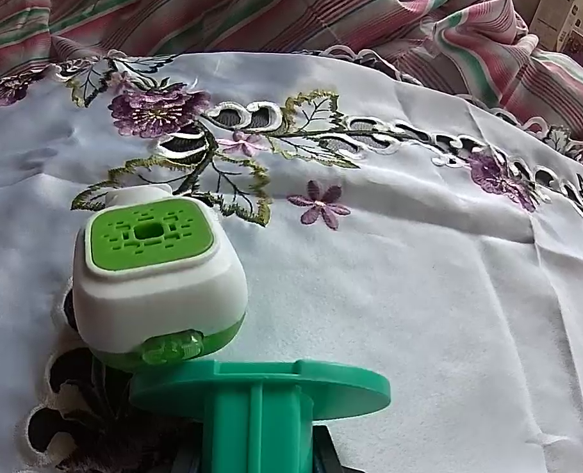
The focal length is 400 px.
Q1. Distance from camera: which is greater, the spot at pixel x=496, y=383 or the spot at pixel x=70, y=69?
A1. spot at pixel x=70, y=69

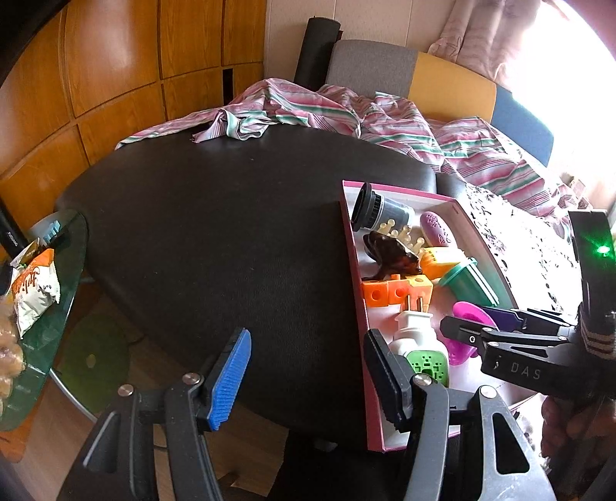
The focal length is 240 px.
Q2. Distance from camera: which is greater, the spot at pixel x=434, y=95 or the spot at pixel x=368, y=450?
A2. spot at pixel x=434, y=95

